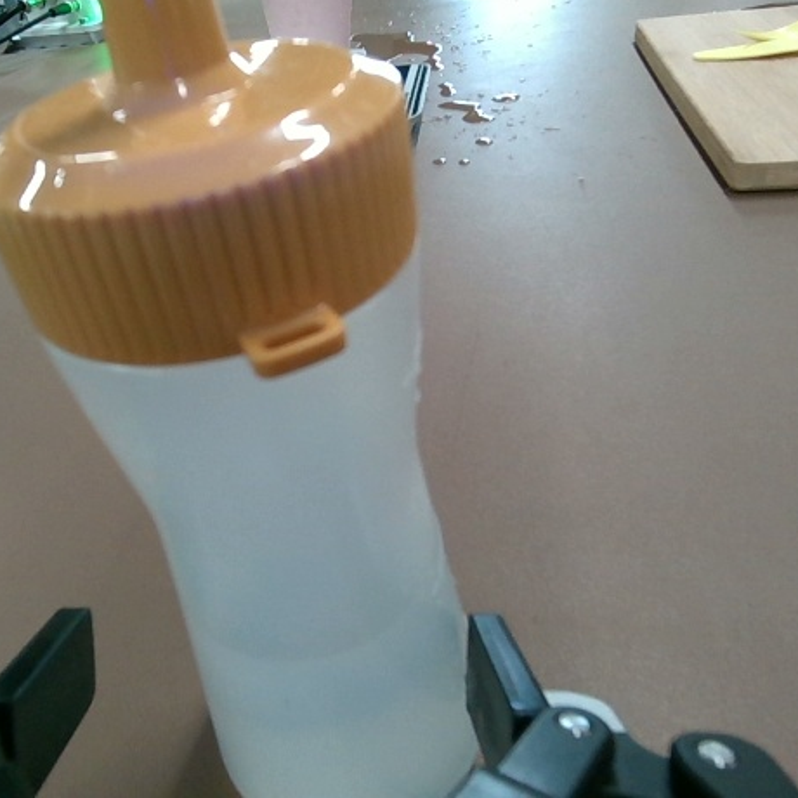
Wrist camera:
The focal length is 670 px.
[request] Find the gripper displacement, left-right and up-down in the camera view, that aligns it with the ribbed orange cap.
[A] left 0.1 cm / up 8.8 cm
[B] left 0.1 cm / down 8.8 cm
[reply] [A] left 0.1 cm / up 8.8 cm
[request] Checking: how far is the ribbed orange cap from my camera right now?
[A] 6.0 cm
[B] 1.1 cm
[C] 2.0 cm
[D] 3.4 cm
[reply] [A] 6.0 cm
